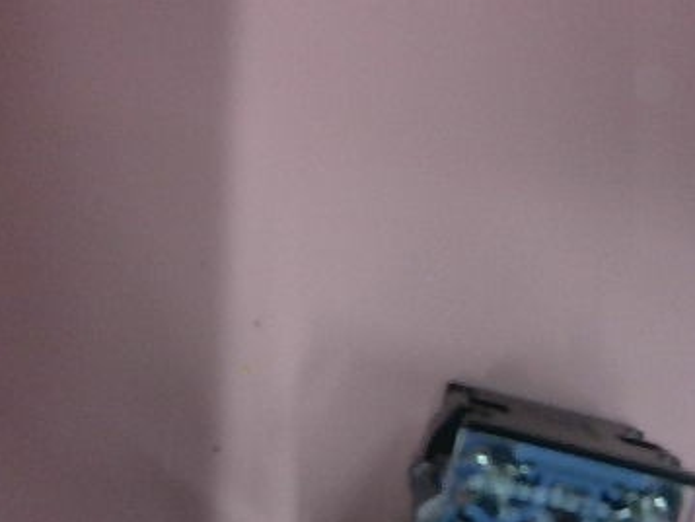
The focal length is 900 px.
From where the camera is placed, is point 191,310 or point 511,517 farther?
point 191,310

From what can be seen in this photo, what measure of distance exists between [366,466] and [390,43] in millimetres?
68

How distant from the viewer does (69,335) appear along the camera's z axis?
148 millimetres

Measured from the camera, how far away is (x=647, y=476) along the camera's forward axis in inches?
4.47

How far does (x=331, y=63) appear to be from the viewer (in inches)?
5.56

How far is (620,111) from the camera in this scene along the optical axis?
140mm

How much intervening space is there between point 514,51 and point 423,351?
0.162 ft

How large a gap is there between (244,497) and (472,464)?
0.165ft

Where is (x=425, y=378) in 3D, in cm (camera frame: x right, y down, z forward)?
(1.3, 1.9, 14.6)

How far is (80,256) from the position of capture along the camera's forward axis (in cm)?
14.6

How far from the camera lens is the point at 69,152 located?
144 mm

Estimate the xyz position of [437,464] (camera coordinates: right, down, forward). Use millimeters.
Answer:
(12, 27, 121)

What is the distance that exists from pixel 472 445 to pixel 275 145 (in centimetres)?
5.8

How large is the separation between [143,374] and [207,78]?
4.9 centimetres

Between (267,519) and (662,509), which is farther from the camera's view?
(267,519)

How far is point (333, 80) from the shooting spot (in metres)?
0.142

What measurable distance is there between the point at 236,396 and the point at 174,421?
0.44 inches

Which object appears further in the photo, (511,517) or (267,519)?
(267,519)

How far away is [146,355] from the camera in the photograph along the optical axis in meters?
0.147

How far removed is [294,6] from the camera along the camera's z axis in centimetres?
14.1

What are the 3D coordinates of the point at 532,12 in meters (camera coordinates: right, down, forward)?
(0.028, -0.038, 0.139)
